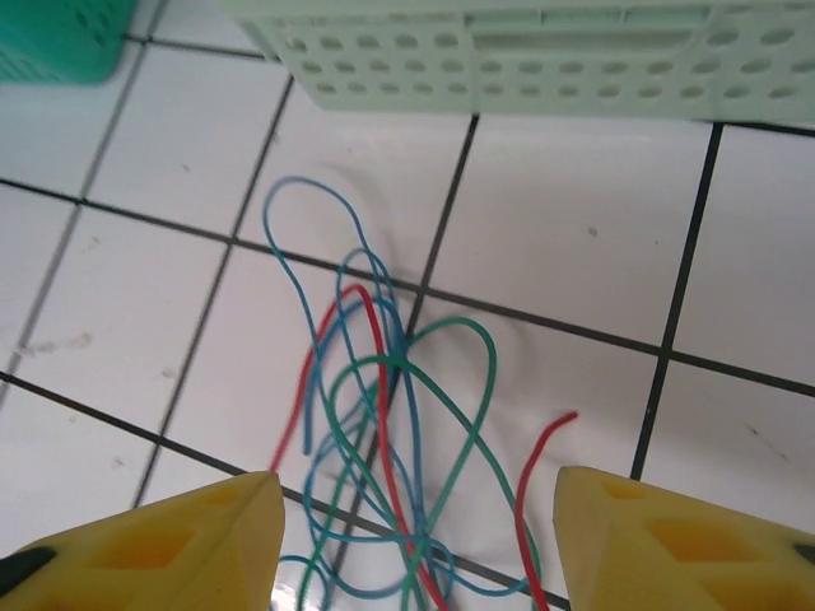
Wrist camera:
the depth move for the teal basket seen at [55, 41] to reach the pale mint perforated plastic basket seen at [638, 57], relative to the camera, is closer
If the pale mint perforated plastic basket seen at [638, 57] were picked up and set down at the teal basket seen at [55, 41], it would have traveled across the image to the left.
The vertical direction in the image that takes the gripper toward the pale mint perforated plastic basket seen at [638, 57] is up.
